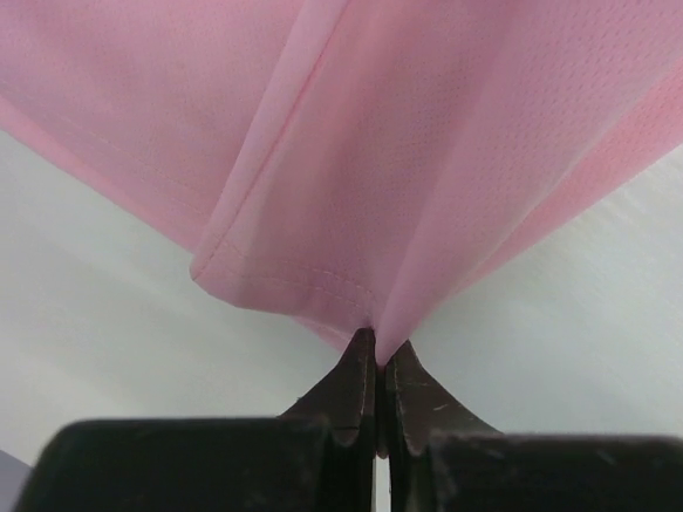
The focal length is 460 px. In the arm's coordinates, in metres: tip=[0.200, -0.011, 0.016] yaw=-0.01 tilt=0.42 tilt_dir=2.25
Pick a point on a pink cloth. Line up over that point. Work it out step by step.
Pink cloth: at (349, 157)
Going straight down, the gripper lands at: (388, 330)
Error right in the image: about -0.012 m
Error up in the image: about 0.057 m
Image right, in the arm's axes = (cos(yaw), sin(yaw)) = (cos(-0.01), sin(-0.01)) = (1.000, -0.010)
Image up, in the arm's axes = (-sin(yaw), cos(yaw)) = (0.010, 1.000)
Move = error right * image right + error up * image up = -0.012 * (1.000, -0.010) + 0.057 * (0.010, 1.000) = (-0.011, 0.057) m
Target = tip + move = (0.200, -0.011) + (-0.011, 0.057) = (0.189, 0.046) m
Length of the move = sqrt((-0.011)^2 + 0.057^2) = 0.058 m
Lined up already (within 0.02 m)? 0.058 >= 0.02, so no
